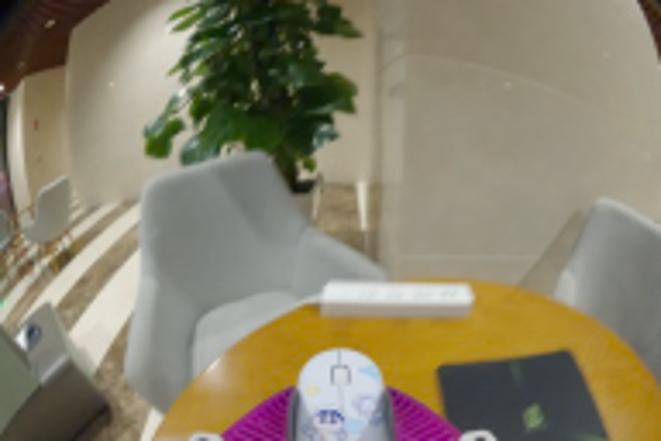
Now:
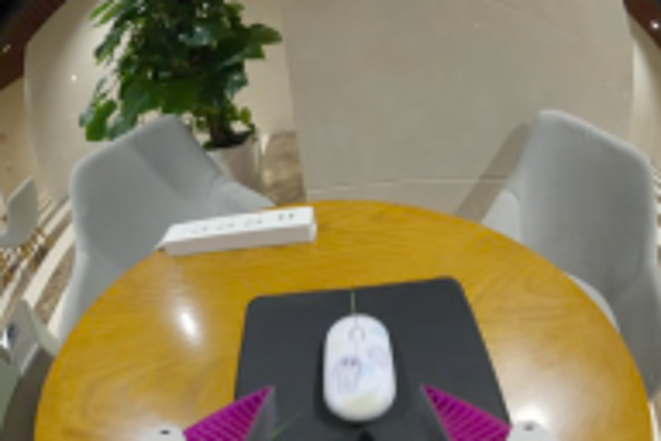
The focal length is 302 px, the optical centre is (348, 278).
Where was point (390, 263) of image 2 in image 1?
[528, 338]
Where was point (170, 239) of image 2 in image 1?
[329, 298]
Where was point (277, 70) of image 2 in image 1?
hidden
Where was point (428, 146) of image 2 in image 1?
[505, 226]
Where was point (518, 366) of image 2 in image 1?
[609, 407]
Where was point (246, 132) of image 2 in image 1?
[311, 181]
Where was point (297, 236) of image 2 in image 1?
[459, 311]
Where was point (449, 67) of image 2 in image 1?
[532, 156]
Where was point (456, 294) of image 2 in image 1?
[572, 362]
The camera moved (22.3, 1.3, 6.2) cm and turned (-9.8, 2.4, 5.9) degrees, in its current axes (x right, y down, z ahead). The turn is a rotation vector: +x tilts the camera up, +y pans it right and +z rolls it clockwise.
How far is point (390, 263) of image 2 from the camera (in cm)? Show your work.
In image 1: (528, 338)
Lens distortion: too large to triangulate
Depth by eye ~ 36.9 cm
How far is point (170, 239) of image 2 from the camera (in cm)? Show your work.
In image 1: (329, 298)
Lens distortion: too large to triangulate
Depth by eye ~ 39.3 cm
